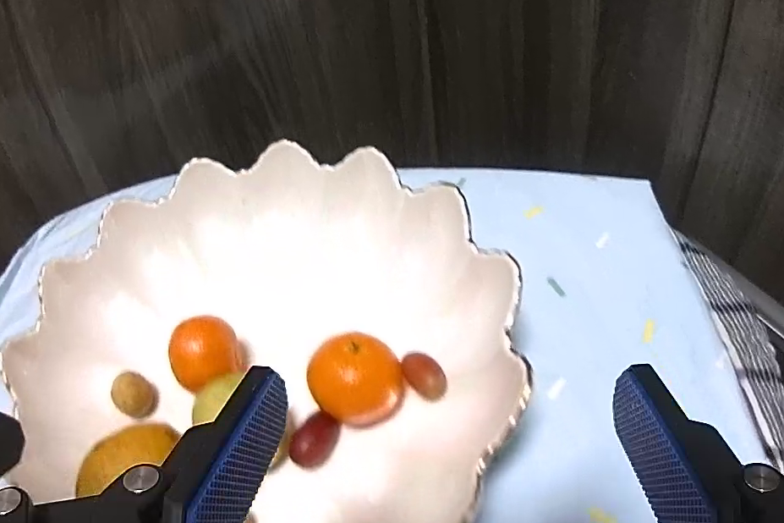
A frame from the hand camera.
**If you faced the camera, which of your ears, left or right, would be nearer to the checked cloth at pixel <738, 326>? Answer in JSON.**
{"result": "left"}

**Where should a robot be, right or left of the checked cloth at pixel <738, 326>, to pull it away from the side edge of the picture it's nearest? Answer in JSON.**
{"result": "left"}

